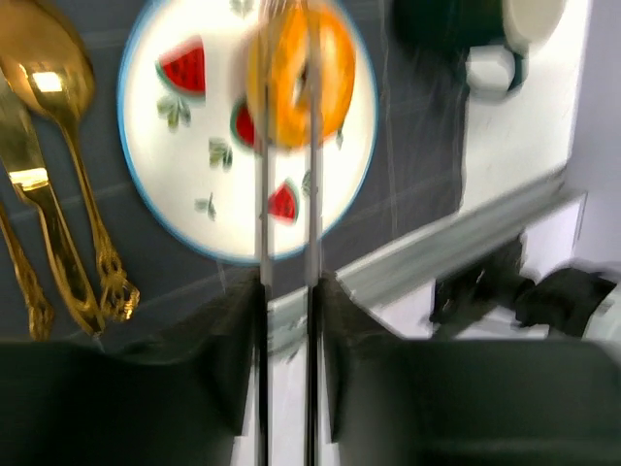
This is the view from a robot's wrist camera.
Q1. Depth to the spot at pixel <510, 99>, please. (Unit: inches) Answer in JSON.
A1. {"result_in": 18.5}

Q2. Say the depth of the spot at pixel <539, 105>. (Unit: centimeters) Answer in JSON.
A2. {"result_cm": 51.2}

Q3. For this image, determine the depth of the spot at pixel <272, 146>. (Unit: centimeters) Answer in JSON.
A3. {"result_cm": 29.5}

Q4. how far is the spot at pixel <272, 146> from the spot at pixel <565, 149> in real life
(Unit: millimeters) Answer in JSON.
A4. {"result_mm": 529}

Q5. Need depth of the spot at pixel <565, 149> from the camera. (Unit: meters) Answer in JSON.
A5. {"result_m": 0.590}

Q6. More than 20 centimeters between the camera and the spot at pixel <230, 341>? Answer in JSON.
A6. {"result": false}

